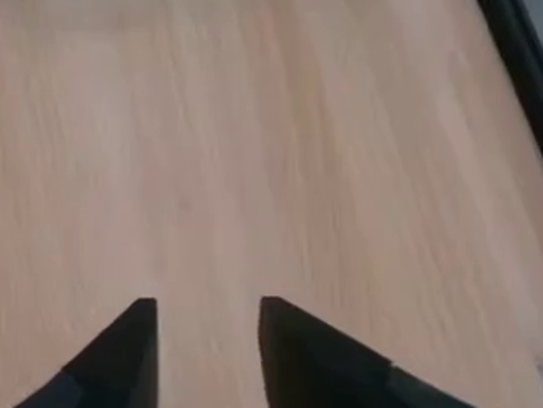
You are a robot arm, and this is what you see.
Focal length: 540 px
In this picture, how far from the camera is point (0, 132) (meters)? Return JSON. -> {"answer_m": 0.186}
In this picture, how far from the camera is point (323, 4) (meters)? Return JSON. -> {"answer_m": 0.245}
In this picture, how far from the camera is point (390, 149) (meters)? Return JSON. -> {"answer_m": 0.229}
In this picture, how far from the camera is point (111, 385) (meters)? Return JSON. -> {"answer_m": 0.066}
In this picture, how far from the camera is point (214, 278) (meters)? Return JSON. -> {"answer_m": 0.191}
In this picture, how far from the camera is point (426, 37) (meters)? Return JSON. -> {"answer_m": 0.467}
